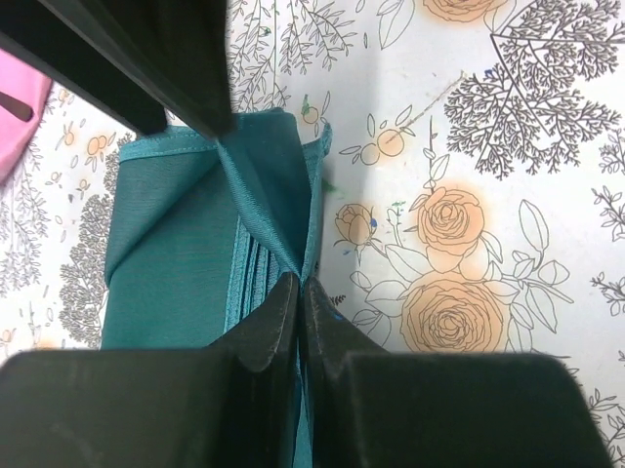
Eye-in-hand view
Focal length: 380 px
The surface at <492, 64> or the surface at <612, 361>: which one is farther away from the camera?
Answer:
the surface at <492, 64>
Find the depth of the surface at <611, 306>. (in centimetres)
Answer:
13.3 cm
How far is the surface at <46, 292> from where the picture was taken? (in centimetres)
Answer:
24.0 cm
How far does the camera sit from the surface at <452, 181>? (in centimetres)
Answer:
15.7 cm
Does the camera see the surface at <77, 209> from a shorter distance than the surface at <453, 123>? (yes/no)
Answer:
no
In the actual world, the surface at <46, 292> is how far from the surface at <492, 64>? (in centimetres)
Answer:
27.7 cm
